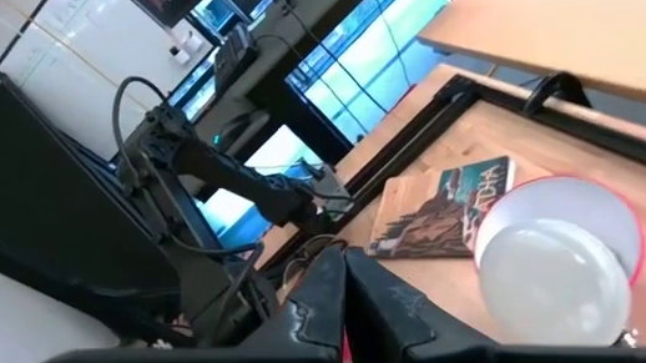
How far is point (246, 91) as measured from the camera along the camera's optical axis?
3.095ft

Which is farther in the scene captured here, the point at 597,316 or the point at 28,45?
the point at 28,45

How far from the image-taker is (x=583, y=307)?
0.273 m

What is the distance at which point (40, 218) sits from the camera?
2.462 meters

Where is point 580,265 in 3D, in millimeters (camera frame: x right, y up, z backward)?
(172, -56, -274)

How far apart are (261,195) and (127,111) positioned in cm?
240.8

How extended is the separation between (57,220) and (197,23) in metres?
1.513

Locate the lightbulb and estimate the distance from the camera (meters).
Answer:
(548,275), 0.286 meters

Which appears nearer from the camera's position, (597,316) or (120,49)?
(597,316)

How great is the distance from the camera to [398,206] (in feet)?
2.201

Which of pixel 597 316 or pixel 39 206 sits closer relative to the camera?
pixel 597 316

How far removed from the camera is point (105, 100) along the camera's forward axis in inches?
102.84

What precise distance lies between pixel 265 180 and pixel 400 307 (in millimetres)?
594

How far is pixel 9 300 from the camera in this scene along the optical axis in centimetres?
245.5

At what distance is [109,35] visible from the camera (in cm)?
244.8

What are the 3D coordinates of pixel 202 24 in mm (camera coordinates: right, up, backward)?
(-732, 952, -2457)

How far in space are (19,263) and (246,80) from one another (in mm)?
595

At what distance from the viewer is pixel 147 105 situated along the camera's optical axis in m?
2.666
